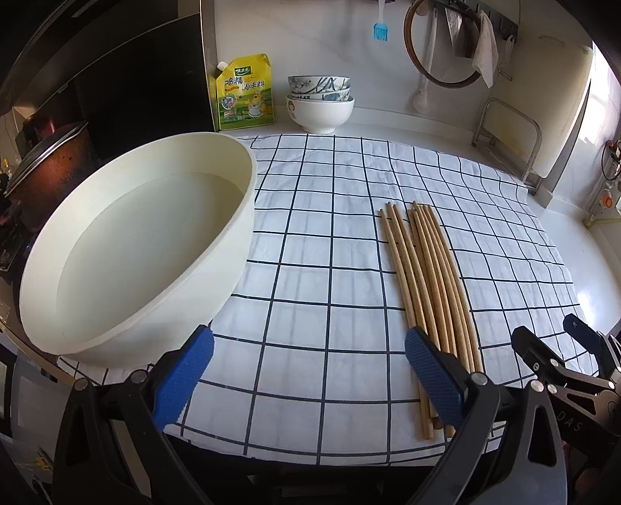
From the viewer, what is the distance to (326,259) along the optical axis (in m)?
0.223

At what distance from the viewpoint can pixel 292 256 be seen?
0.224 m

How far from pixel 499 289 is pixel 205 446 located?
12.23 inches

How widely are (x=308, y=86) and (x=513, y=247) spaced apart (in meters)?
0.413

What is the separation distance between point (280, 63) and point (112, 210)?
438 mm

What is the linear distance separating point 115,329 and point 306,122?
43.7cm

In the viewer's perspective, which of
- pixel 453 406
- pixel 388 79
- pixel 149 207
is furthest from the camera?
pixel 388 79

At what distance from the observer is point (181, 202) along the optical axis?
239 millimetres

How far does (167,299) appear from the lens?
0.343 feet

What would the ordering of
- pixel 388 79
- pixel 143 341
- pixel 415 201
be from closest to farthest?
pixel 143 341, pixel 415 201, pixel 388 79

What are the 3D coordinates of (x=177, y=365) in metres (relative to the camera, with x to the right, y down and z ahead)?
(-0.050, 0.039, 0.073)

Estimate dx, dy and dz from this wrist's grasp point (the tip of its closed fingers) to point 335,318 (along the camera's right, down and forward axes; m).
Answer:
(0.021, 0.011, 0.054)

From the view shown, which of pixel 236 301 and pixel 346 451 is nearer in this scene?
pixel 346 451

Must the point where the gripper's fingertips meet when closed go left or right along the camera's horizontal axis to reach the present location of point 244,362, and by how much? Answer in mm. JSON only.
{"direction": "left", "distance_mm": 48}

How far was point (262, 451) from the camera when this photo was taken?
0.379 ft

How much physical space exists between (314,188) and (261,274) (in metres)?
0.144

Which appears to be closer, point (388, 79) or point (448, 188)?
point (448, 188)

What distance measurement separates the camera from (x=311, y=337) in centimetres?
17.4

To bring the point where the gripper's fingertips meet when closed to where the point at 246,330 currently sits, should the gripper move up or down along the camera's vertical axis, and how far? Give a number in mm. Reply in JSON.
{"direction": "down", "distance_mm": 20}

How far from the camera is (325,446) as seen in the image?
12.0 centimetres

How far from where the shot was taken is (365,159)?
0.349m

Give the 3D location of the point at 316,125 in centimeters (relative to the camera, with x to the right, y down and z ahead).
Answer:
(1.3, -25.7, 40.0)

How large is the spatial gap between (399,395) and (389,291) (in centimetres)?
9.0

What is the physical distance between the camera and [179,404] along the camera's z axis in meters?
0.067

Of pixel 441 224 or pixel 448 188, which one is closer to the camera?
pixel 441 224

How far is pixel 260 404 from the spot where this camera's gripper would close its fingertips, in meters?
0.072

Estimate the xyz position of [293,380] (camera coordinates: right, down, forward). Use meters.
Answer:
(-0.012, 0.084, 0.151)
